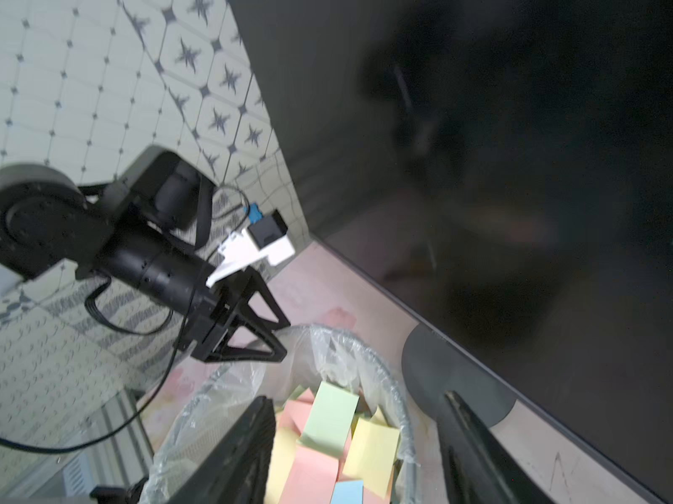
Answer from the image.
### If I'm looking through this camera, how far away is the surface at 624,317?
Approx. 173mm.

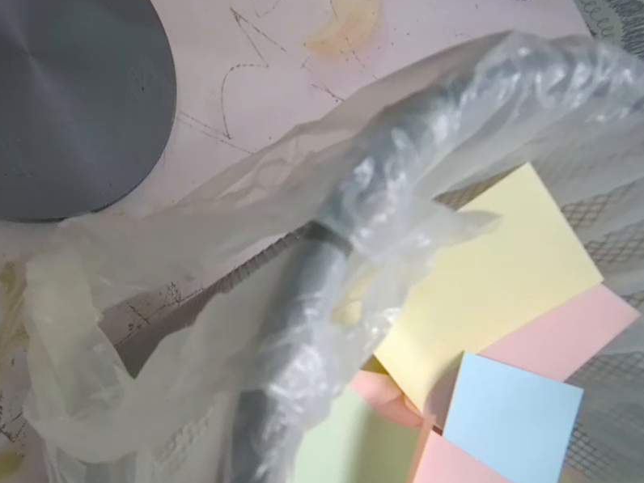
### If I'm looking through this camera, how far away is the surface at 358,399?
Approx. 186mm.

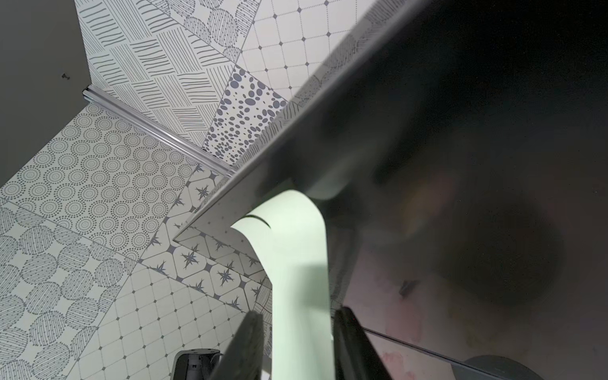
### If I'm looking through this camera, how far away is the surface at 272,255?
Approx. 152mm.

